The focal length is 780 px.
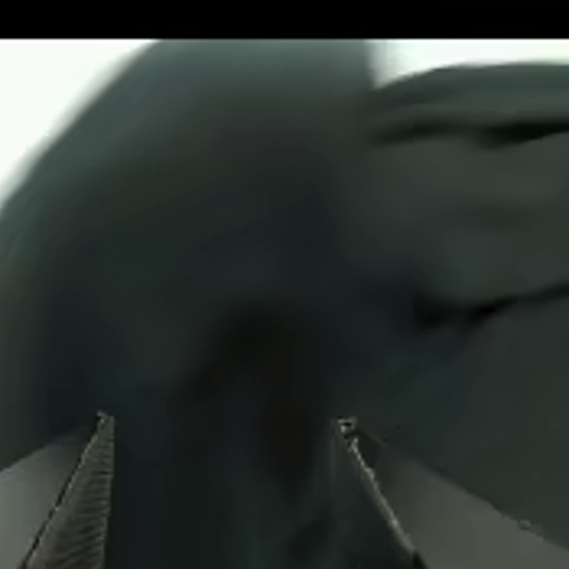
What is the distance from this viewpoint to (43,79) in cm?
26.8

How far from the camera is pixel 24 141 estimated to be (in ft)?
0.88

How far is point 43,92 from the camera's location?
10.58 inches

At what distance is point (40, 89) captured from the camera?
268 mm

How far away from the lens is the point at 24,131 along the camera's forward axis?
26.7 centimetres

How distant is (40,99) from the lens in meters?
0.27

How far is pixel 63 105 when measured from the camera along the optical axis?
0.894 feet
